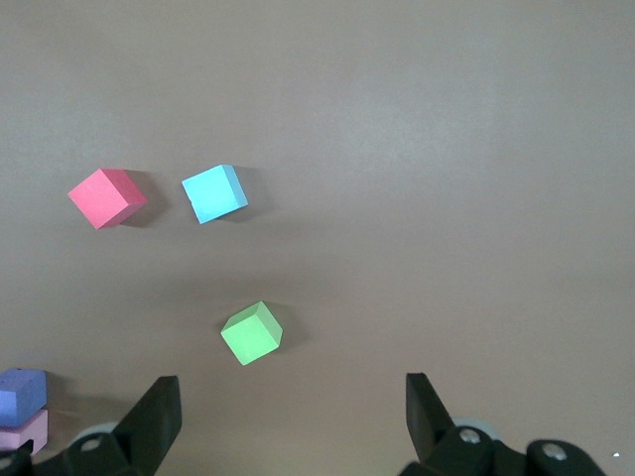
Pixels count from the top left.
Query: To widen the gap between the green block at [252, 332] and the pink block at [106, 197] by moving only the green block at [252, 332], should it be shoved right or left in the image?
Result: right
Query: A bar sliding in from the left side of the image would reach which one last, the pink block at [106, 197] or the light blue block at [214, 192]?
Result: the light blue block
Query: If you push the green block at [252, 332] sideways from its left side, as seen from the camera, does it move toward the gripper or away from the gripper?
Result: toward the gripper
